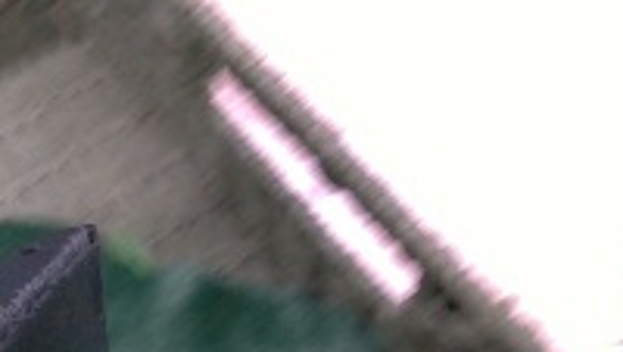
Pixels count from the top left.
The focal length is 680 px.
point [235, 313] distance from lens (centimetres) ... 17.4
estimated depth of point [509, 104] (centimetres) ... 29.0
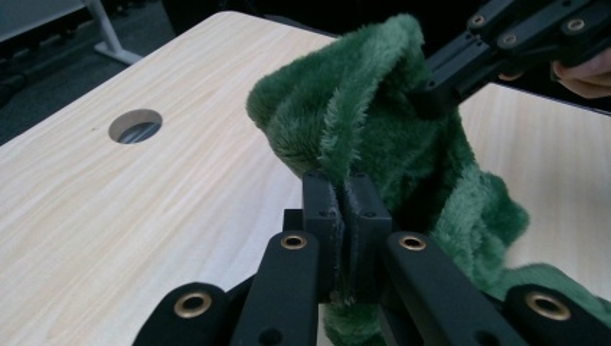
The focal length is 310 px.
point [297, 183] distance from lens (centimetres) ... 26.4
estimated depth of point [564, 56] (centimetres) ... 13.8
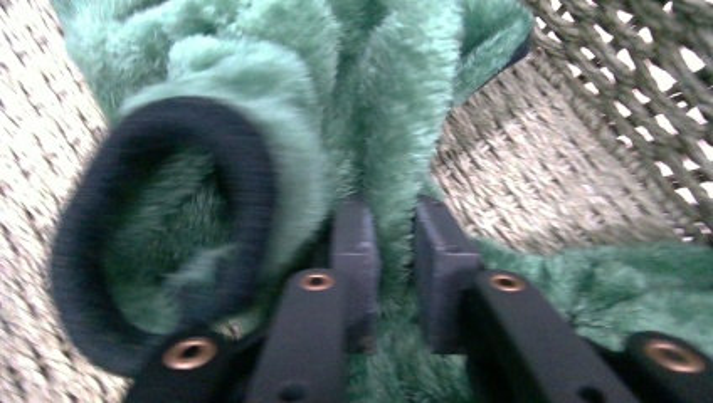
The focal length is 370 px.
point [84, 131] distance from lens (centimetres) ... 15.9
estimated depth of point [557, 20] (centimetres) ... 13.1
